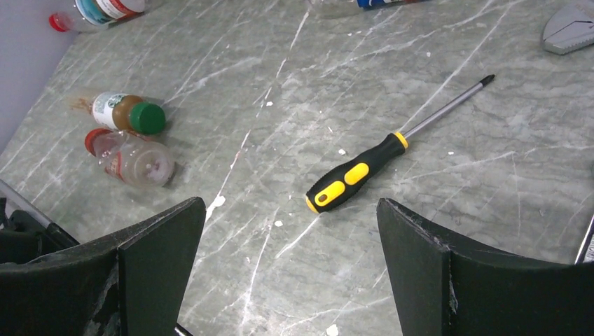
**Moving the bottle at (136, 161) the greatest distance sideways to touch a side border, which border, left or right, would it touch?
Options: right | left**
right

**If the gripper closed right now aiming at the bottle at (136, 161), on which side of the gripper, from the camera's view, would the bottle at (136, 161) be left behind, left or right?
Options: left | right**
left

